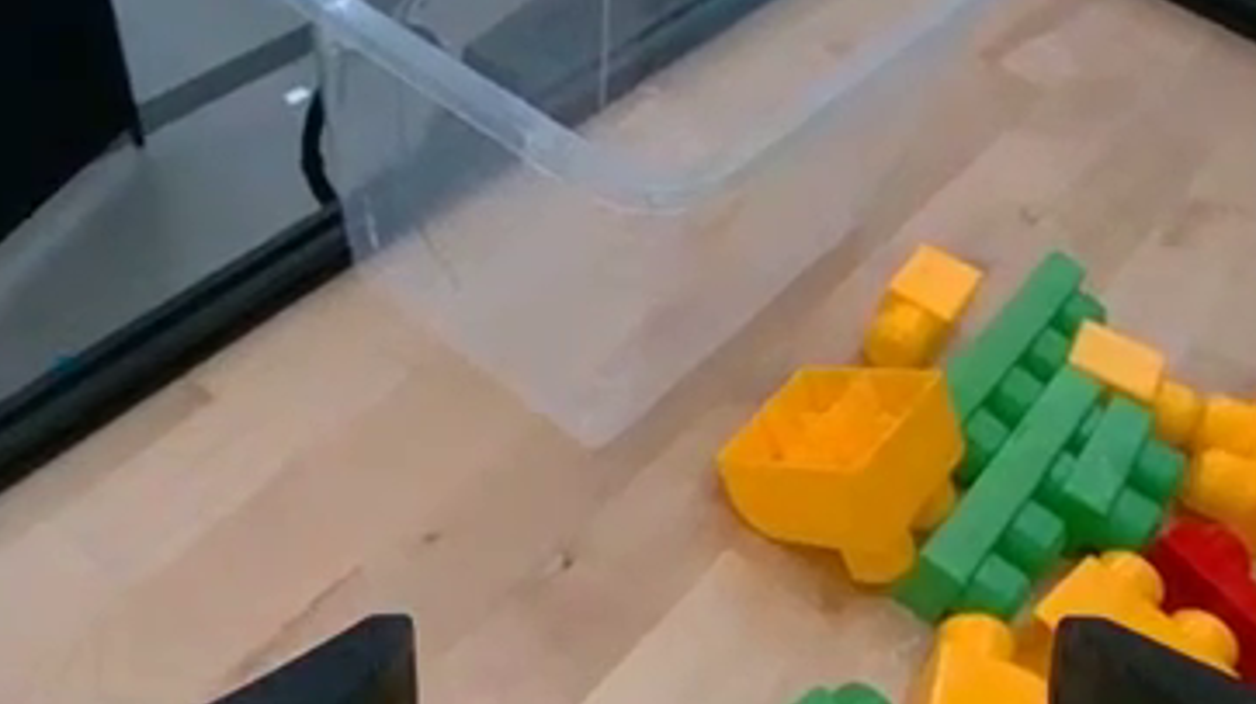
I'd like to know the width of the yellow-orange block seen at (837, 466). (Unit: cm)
roughly 8.1 centimeters
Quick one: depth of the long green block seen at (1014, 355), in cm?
roughly 45.7 centimeters
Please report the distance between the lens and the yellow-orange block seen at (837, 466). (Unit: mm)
roughly 391 millimeters
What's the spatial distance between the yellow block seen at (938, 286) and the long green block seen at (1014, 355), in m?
roughly 0.045 meters
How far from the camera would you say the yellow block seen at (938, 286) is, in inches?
roughly 18.8 inches
